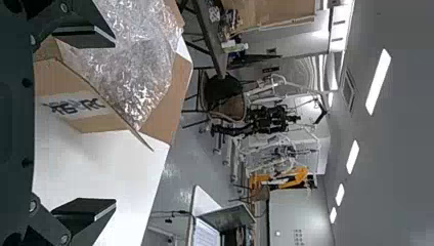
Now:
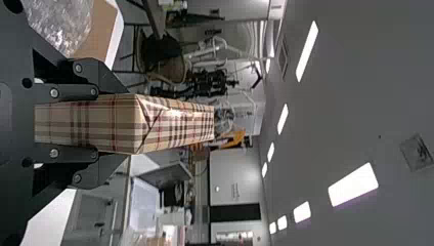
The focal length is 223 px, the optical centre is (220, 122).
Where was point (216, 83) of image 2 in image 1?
[276, 119]
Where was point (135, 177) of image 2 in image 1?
[197, 217]
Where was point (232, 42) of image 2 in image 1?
[291, 78]
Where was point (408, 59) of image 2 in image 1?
out of view
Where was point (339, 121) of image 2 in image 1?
out of view
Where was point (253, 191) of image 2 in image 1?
[320, 238]
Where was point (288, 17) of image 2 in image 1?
[351, 48]
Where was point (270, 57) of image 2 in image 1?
[333, 91]
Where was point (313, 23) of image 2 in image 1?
[384, 51]
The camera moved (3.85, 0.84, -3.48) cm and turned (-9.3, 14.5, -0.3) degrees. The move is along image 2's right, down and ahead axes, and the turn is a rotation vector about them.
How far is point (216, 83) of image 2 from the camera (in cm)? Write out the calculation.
Same point in image 1: (276, 119)
Lens distortion: small
Without the rotation = (276, 119) rotated by (9.3, -14.5, 0.3) degrees = (219, 83)
Disparity in x = 219 - 216 = 3 px, too small to triangulate
Depth ~ 320.8 cm
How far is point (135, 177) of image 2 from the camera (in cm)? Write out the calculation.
Same point in image 1: (197, 217)
Lens distortion: small
Without the rotation = (197, 217) rotated by (9.3, -14.5, 0.3) degrees = (140, 180)
Disparity in x = 140 - 135 = 5 px, too small to triangulate
Depth ~ 107.4 cm
